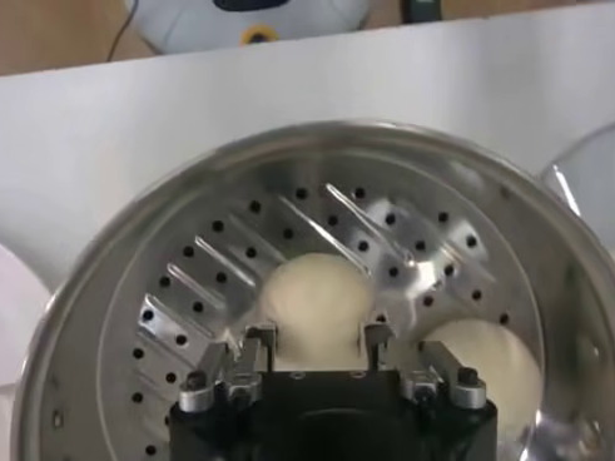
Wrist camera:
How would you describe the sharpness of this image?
The image is somewhat soft and lacks fine detail.
Verify: the steamer at (120, 302) has smaller depth from the camera than the spot at (589, 95).
Yes.
Tell me if the spot at (432, 202) is farther away than the spot at (274, 98).
No.
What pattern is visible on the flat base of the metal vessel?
Round holes and diagonal ridges
From the camera, how far is the spot at (129, 407)? Measure in cm. Number only.
24.3
dist the steamer at (120, 302) to the spot at (589, 95)? Measure in cm. Number only.
45.9
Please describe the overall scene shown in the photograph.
A round, shiny metal vessel with a perforated base sits on a white surface and holds pale, rounded items that resemble buns. A dark gripper extends into the view from the bottom edge, in front of one of these items. Parts of other objects are visible around the edges, including a grey device at the top.
